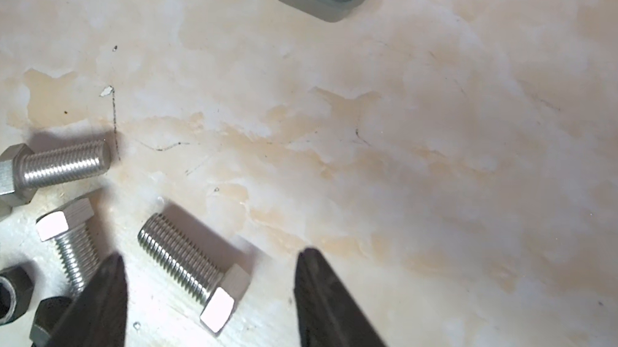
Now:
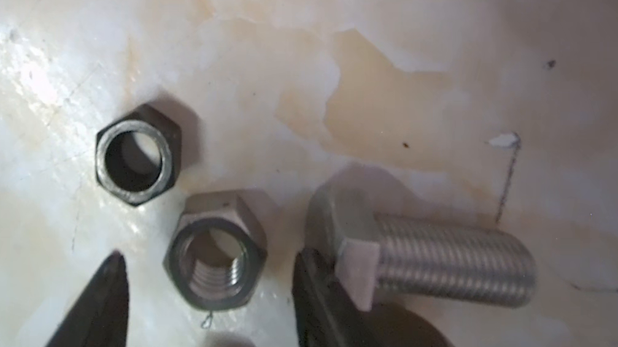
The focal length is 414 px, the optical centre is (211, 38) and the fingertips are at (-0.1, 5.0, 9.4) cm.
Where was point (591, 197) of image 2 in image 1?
[152, 102]
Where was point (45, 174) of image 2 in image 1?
out of view
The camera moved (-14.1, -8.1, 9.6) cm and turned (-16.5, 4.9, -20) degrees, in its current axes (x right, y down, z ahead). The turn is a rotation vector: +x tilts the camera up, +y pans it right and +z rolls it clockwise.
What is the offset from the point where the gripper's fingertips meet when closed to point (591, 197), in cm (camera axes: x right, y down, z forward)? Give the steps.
Same point in image 1: (152, 102)
Lens distortion: small
Corrected for the turn = (152, 102) rotated by (16.5, -4.9, 20) degrees = (118, -47)
Shift in x = 118 - 591 = -473 px
Pixels from centre = 118 - 211 = -93 px
Depth = (focal length · move right - pixels from centre · move ahead) / shift = (414 · (-14.1) - (-93) · 9.6) / (-473) = (-5837.4 - (-892.8)) / (-473) = -4944.6 / (-473) = 10.5 cm
Right of the camera ≈ 9.7 cm
Down from the camera ≈ 3.8 cm
Offset = (right, down, depth) - fingertips = (9.7, 3.8, 10.5) - (-0.1, 5.0, 9.4) = (9.8, -1.2, 1.1) cm
If I closed now, would that point be between the fingertips? no
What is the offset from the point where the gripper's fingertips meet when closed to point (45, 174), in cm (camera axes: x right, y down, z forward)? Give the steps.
Same point in image 1: out of view, so can't triangulate
Depth by eye ≈ 11.9 cm
Right of the camera ≈ -4.8 cm
Down from the camera ≈ 3.7 cm
Offset = (right, down, depth) - fingertips = (-4.8, 3.7, 11.9) - (-0.1, 5.0, 9.4) = (-4.7, -1.3, 2.5) cm
If I closed now, would that point be between the fingertips? no
